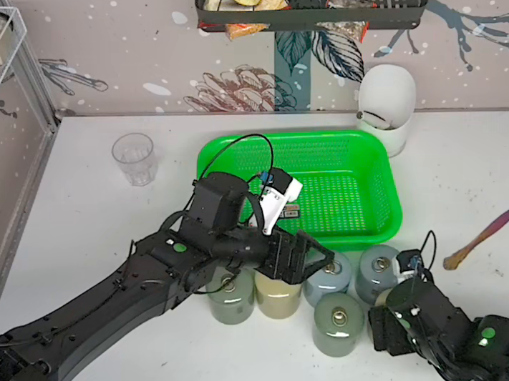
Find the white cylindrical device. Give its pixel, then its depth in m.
(389, 93), 1.091 m
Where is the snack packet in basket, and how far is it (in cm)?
(336, 0), 92.5 cm
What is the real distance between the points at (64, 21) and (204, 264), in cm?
71.9
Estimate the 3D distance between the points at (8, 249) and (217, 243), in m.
0.639
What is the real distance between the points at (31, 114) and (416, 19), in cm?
87.9
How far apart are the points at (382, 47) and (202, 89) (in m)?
0.427
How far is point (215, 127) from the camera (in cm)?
122.0
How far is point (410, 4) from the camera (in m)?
0.942
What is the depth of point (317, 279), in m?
0.871
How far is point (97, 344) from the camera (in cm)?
59.6
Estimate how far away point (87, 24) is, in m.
1.098
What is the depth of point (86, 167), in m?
1.140
